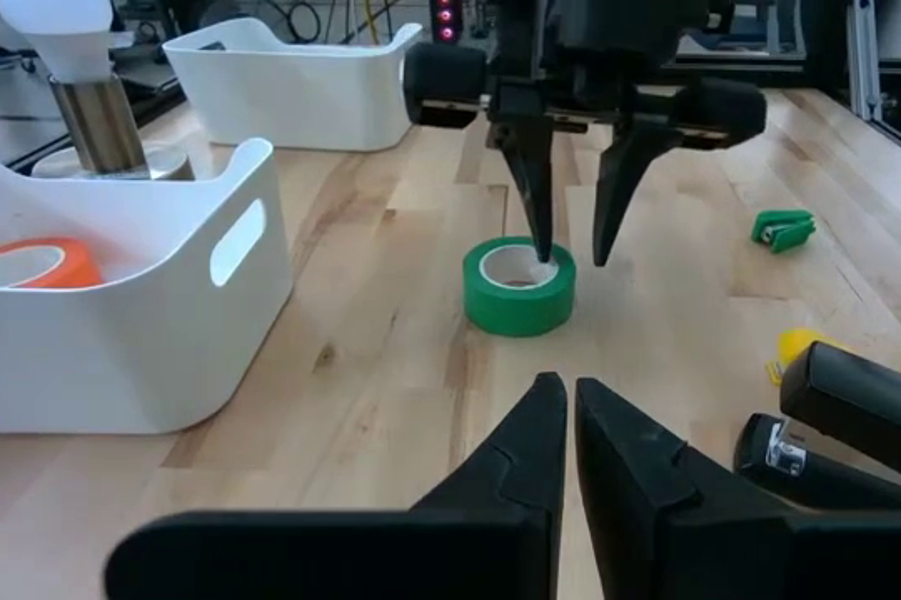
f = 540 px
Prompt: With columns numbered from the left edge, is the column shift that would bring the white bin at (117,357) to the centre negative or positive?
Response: positive

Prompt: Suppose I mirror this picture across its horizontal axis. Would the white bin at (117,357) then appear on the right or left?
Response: left

